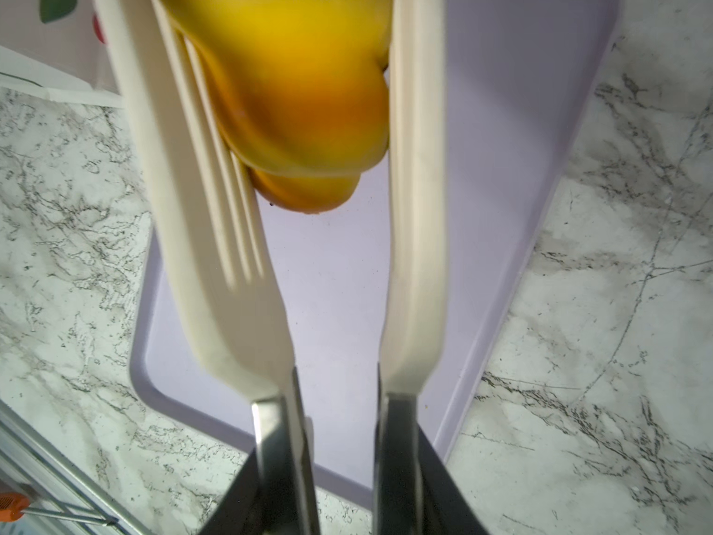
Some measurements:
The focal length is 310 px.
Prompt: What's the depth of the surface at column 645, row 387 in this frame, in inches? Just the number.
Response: 8.7

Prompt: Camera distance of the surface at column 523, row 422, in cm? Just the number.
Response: 23.7

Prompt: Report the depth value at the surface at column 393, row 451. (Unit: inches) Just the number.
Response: 2.5

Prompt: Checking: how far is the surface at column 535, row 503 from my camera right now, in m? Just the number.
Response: 0.246

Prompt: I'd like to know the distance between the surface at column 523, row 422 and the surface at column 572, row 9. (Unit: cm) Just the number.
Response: 25.8

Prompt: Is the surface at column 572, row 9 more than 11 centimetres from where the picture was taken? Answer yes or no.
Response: Yes

